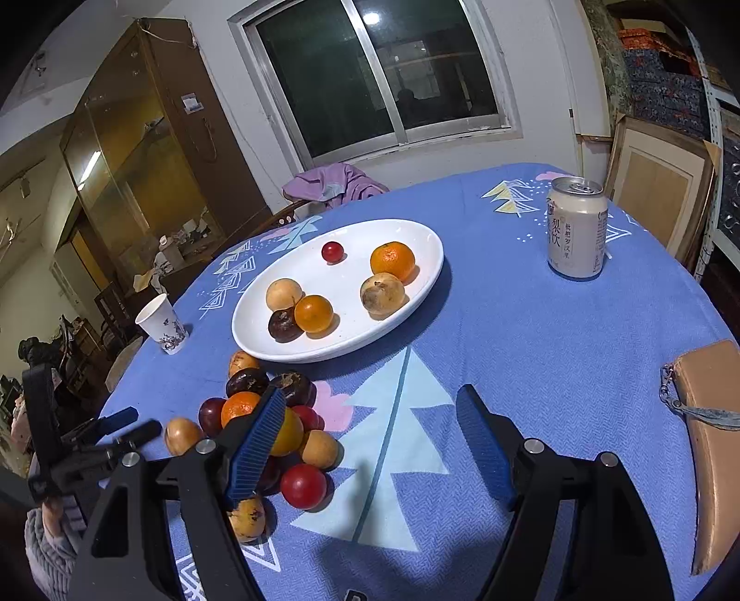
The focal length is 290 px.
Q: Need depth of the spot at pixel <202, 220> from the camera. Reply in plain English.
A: From the lens, the spot at pixel <202, 220> is about 130.1 centimetres away.
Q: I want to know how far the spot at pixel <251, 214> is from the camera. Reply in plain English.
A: Looking through the camera, the spot at pixel <251, 214> is about 132.8 centimetres away.
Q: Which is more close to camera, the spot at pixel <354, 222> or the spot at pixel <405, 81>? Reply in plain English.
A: Comparing how far the spot at pixel <354, 222> and the spot at pixel <405, 81> are from the camera, the nearer is the spot at pixel <354, 222>.
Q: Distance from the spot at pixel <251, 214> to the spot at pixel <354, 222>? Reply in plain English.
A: The straight-line distance between the spot at pixel <354, 222> and the spot at pixel <251, 214> is 108.2 centimetres.
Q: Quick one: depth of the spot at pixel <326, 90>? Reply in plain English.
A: The distance between the lens and the spot at pixel <326, 90> is 112.8 centimetres.
